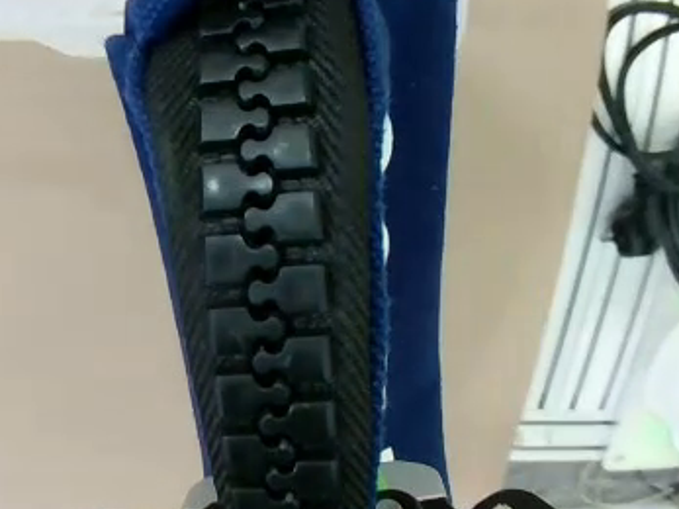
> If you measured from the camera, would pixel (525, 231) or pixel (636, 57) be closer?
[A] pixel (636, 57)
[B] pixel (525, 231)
B
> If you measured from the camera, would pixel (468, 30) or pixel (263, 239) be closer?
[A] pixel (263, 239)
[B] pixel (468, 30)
A
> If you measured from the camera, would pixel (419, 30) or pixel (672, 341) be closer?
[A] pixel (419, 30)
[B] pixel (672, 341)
A
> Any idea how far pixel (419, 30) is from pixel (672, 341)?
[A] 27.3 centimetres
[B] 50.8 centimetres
B
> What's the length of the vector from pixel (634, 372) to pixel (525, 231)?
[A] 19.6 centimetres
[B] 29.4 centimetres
B
